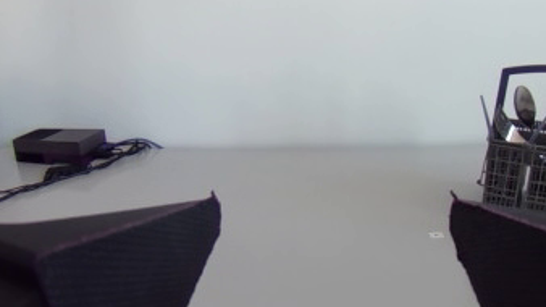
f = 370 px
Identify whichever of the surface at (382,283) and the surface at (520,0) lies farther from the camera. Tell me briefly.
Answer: Probably the surface at (520,0).
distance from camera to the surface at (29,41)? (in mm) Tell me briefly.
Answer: Roughly 838 millimeters.
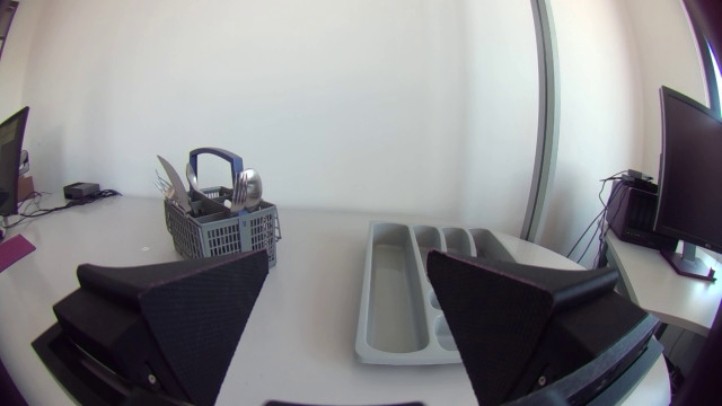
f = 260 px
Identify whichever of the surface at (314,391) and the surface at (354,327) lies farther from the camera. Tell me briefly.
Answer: Probably the surface at (354,327).
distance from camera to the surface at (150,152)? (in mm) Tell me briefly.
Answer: Roughly 761 millimeters.
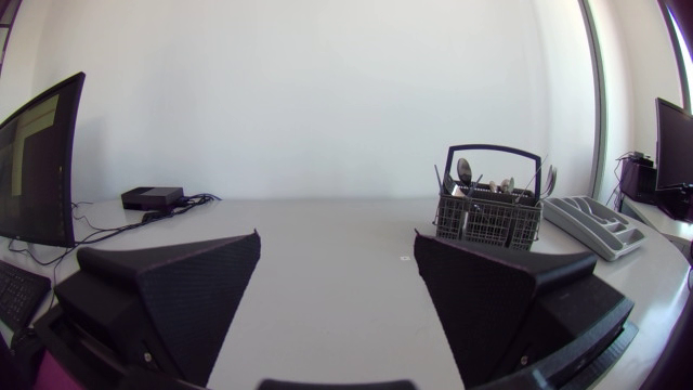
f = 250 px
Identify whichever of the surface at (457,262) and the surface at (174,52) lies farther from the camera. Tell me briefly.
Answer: Probably the surface at (174,52).
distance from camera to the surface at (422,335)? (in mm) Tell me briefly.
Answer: Roughly 248 millimeters.
